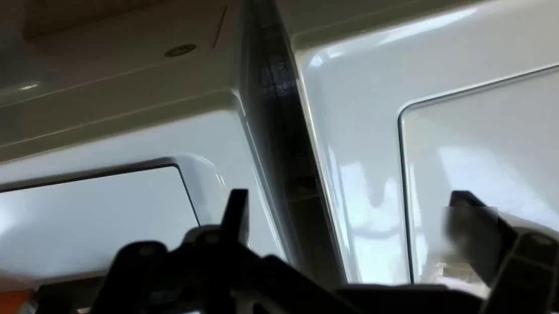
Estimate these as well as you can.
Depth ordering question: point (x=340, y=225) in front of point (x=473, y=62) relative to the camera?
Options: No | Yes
No

